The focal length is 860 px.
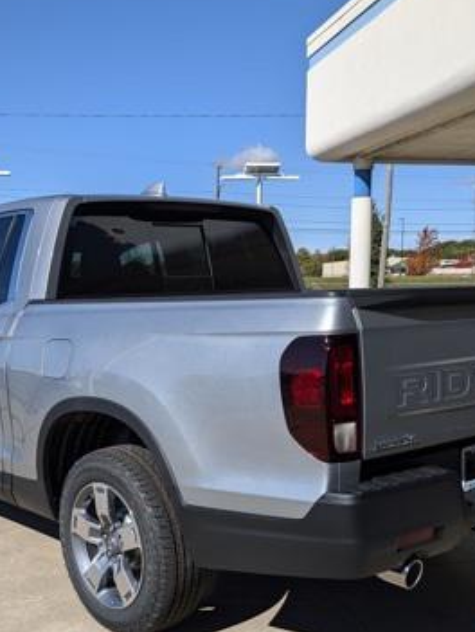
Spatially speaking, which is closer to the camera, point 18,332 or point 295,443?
point 295,443

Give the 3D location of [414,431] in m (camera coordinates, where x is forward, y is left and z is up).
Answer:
(2.96, -0.61, -0.40)

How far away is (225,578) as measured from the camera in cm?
432

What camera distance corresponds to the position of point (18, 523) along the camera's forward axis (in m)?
5.18

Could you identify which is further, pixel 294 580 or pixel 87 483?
pixel 294 580

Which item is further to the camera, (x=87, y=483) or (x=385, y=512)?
(x=87, y=483)

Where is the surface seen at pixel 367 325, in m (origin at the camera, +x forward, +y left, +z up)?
(2.79, -0.42, -0.03)

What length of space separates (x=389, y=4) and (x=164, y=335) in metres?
12.9

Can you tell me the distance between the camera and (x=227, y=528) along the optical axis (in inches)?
117

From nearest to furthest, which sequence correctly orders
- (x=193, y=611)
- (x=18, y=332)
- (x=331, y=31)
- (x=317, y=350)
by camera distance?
(x=317, y=350)
(x=193, y=611)
(x=18, y=332)
(x=331, y=31)

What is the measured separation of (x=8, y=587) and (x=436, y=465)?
2.22 metres

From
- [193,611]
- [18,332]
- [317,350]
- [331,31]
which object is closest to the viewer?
[317,350]

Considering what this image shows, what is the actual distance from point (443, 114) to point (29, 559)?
12.0 metres

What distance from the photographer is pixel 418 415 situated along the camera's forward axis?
296 centimetres

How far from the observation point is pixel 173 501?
3.18 m

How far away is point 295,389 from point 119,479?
973mm

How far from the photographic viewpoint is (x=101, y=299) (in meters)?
3.78

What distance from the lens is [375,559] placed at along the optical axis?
273cm

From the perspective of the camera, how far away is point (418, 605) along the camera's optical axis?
12.9ft

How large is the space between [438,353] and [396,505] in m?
0.58

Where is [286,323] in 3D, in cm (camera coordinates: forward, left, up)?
(280, -16, -3)

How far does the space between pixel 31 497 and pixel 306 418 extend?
1829 mm

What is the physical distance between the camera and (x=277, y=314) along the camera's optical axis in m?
2.83
